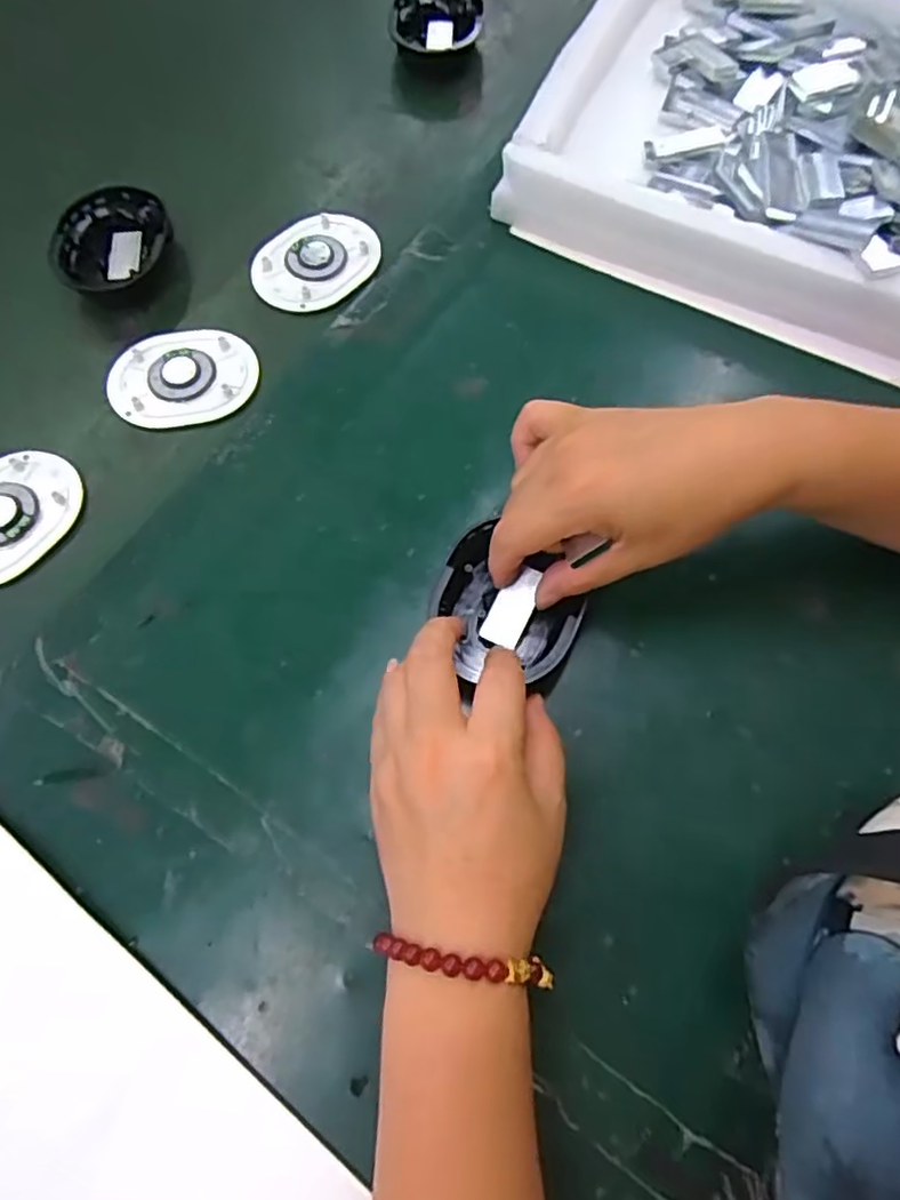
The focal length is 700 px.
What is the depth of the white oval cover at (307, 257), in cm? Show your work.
Edges: (251, 263), (380, 263)
True size ≈ 8.6 cm
Size in the image = 380 − 251 = 129 px
Distance = focal length × true size ÷ size in the image = 700 × 8.6 ÷ 129 = 46.7 cm
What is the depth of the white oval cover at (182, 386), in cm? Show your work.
Edges: (105, 389), (259, 368)
True size ≈ 9.6 cm
Size in the image = √((259 − 105)² + (389 − 368)²) = 155 px
Distance = focal length × true size ÷ size in the image = 700 × 9.6 ÷ 155 = 43.4 cm
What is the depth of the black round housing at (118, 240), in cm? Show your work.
Edges: (50, 239), (171, 238)
True size ≈ 8.0 cm
Size in the image = √((171 − 50)² + (239 − 238)²) = 121 px
Distance = focal length × true size ÷ size in the image = 700 × 8.0 ÷ 121 = 46.3 cm
